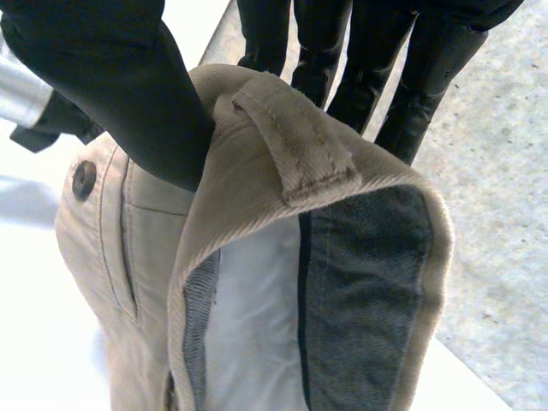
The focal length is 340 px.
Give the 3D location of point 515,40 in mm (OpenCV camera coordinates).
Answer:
(454, -301, 620)

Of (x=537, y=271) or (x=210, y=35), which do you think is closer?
(x=537, y=271)

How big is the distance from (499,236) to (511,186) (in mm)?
99

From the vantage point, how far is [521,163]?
2.046 ft

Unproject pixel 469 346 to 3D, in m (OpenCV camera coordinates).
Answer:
(0.404, 0.292, 0.680)

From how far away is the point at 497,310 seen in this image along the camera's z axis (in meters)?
0.652

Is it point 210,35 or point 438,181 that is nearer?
point 438,181

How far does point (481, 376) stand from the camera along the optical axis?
670 millimetres

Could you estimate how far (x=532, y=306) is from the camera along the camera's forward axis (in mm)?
624

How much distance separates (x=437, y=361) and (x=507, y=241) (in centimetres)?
26.6

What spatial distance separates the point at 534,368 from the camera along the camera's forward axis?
0.625m

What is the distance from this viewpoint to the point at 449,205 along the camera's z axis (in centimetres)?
68.9

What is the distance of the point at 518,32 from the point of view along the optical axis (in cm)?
61.7

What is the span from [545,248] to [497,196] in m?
0.121

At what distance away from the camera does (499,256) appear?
64.7 cm

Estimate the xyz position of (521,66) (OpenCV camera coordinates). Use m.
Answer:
(0.462, -0.252, 0.617)

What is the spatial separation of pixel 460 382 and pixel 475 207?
0.330 metres

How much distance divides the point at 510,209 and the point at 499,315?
0.208 m

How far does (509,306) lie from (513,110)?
375 millimetres

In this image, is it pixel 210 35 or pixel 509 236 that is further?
pixel 210 35

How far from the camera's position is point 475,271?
670 mm
